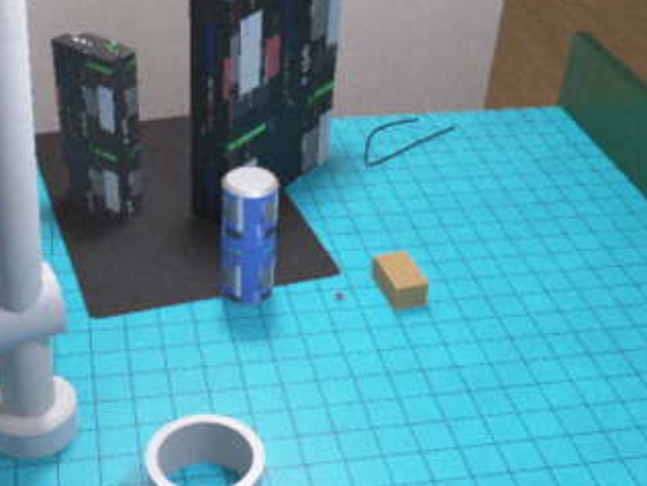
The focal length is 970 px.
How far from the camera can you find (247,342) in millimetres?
936

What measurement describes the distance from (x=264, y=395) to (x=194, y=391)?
0.208 feet

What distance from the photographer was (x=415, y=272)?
100.4 centimetres

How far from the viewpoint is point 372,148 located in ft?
4.202

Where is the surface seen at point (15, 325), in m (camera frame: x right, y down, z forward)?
(-0.232, 0.062, 0.718)

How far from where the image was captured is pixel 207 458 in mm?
798

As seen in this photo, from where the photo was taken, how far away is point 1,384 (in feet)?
2.517

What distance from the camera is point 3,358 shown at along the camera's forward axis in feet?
2.445

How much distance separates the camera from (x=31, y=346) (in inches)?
29.26

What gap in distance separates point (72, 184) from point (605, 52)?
0.712m

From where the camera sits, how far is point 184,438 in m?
0.777

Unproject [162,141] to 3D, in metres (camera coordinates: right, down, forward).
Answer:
(-0.208, -0.129, 1.255)
